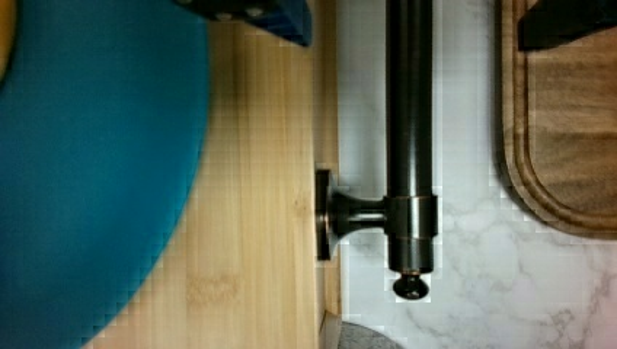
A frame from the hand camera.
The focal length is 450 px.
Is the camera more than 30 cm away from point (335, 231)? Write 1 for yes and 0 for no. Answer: 0
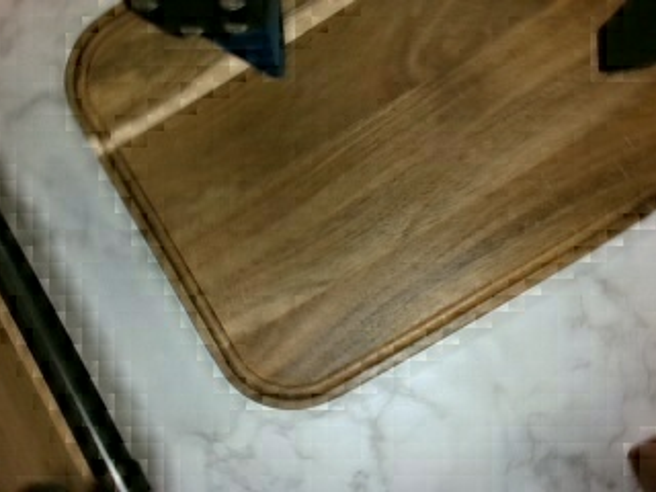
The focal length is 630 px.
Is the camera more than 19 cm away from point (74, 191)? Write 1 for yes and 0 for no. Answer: 1
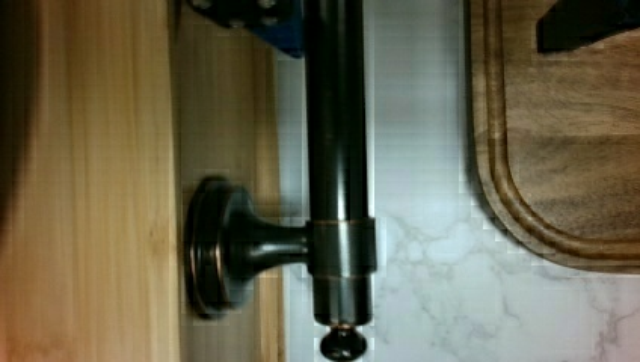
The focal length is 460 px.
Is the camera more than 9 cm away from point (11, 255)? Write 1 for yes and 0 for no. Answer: 1
